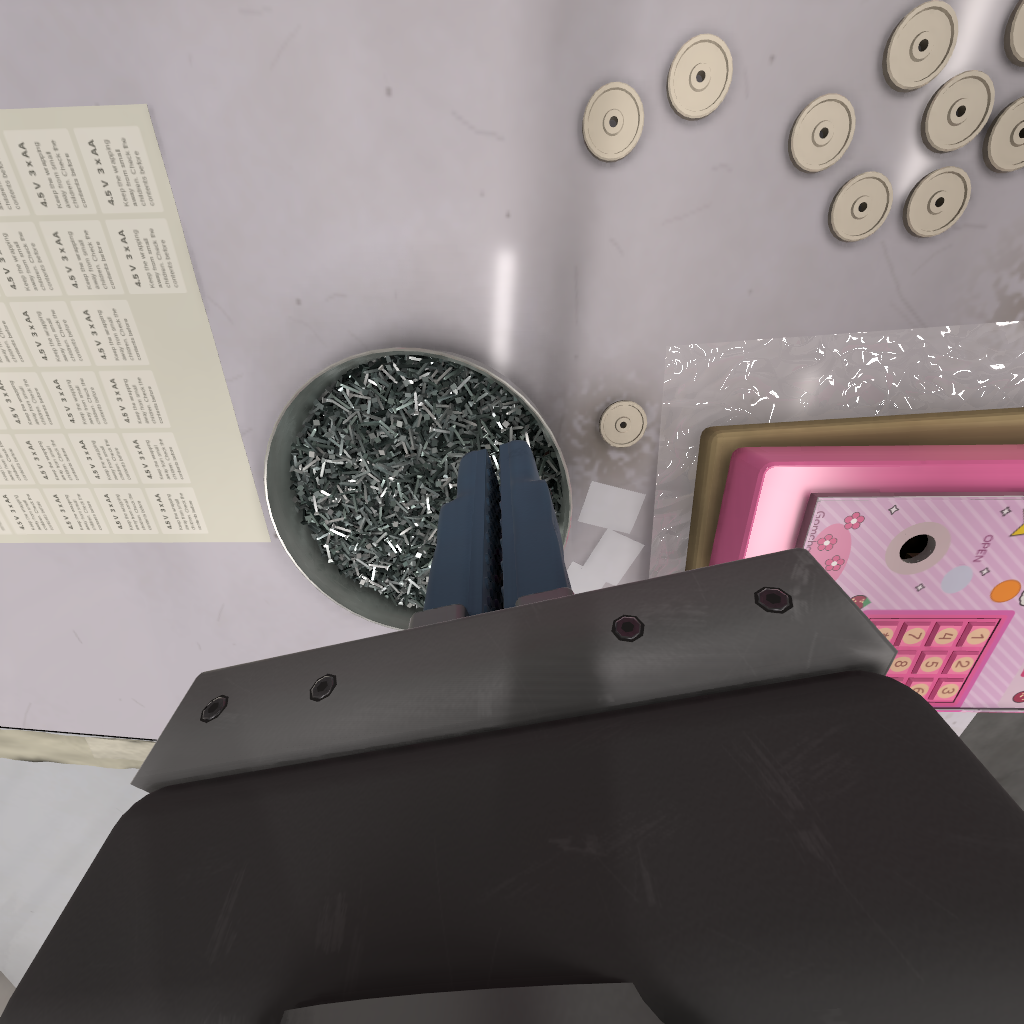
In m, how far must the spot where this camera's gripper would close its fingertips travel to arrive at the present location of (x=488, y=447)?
0.043

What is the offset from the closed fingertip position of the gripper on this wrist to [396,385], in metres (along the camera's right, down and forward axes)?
(-0.049, -0.042, 0.035)

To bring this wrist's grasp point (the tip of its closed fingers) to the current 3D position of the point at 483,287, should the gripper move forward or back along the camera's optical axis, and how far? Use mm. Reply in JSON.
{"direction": "forward", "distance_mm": 27}

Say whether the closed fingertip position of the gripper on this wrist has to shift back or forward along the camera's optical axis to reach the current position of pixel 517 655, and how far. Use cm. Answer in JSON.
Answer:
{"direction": "back", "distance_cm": 9.1}

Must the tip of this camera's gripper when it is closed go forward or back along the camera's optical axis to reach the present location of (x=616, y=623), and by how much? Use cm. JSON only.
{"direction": "back", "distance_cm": 9.1}

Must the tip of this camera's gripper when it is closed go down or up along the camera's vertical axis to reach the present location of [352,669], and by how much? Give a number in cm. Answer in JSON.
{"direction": "down", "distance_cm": 4.3}

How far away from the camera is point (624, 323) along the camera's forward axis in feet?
0.606

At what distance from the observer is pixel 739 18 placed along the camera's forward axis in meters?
0.145

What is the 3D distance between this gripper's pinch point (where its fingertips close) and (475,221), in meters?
0.106

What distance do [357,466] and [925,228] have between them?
26.1 cm

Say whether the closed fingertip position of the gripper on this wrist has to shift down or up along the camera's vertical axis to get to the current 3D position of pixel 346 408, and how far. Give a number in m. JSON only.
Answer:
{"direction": "up", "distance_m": 0.032}

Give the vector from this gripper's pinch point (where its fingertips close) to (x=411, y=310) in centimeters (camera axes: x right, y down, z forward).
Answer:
(-4.1, -7.4, 3.1)

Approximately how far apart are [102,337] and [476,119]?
0.637 feet

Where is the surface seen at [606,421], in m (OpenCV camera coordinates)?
(0.046, -0.044, 0.200)

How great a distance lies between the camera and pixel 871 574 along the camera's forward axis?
0.582 feet

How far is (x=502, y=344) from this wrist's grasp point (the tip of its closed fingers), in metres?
0.071

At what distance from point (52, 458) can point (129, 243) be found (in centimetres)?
12.4

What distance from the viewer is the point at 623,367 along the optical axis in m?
0.192

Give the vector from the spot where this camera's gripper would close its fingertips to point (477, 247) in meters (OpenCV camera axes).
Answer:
(-0.010, -0.096, 0.021)

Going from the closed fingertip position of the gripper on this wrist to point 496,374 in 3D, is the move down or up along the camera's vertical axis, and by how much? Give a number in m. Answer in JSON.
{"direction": "up", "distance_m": 0.044}
